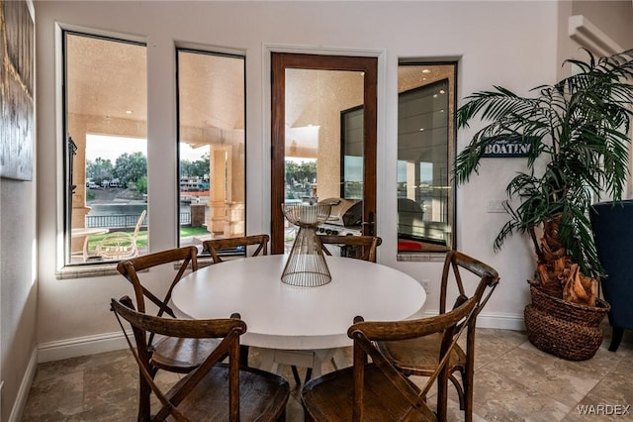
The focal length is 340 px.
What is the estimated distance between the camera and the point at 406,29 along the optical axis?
295 cm

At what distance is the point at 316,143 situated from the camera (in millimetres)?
3010

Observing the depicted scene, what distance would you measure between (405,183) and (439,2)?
1598 mm

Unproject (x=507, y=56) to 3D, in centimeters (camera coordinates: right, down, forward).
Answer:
(167, -134, 293)

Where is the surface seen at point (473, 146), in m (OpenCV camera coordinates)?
(1.28, -0.53, 2.73)

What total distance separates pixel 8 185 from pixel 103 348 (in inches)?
57.2

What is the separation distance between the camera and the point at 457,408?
1.92m

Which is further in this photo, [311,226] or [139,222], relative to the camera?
[139,222]

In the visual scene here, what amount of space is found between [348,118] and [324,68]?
1.55ft

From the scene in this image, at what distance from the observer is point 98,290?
2.50 m

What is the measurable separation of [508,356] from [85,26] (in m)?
3.91

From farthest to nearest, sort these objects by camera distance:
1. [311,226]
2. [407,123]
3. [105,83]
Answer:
1. [407,123]
2. [105,83]
3. [311,226]

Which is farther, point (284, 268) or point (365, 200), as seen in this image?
point (365, 200)

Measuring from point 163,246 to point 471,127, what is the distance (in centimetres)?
280

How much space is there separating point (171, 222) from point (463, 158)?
96.6 inches

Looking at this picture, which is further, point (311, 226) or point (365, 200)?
point (365, 200)

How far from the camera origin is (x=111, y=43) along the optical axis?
8.43 ft

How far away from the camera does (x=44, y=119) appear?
7.53 ft

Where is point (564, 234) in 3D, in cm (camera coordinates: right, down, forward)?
(182, 17, 246)

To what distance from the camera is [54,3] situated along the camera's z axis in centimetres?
230

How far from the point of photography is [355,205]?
3.06m

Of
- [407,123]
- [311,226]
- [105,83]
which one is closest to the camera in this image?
[311,226]

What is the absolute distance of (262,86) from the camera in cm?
282
